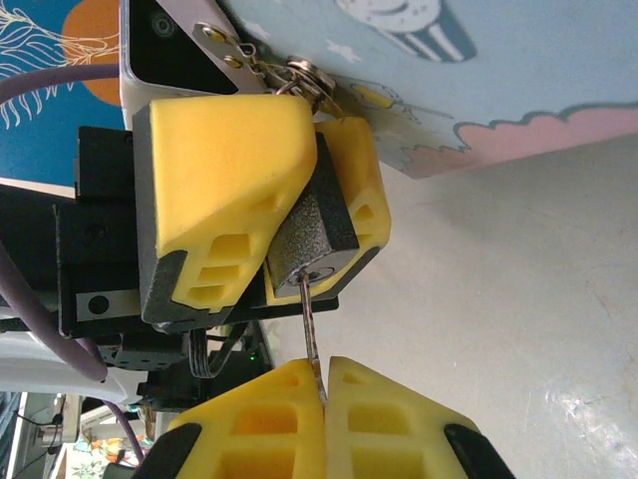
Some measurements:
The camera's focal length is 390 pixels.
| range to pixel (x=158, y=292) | 9.4 cm |
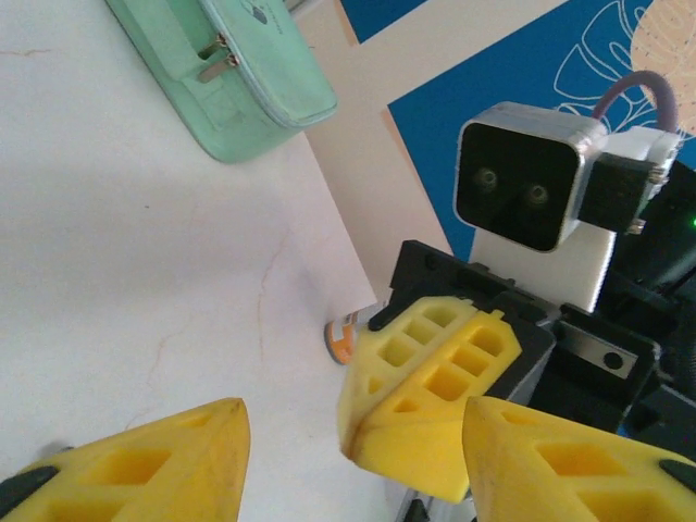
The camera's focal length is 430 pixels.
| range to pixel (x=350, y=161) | 72.1 cm |
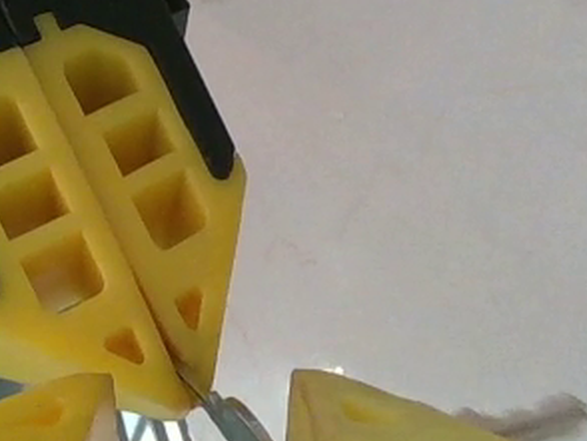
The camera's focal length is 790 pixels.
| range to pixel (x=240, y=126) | 45.3 cm |
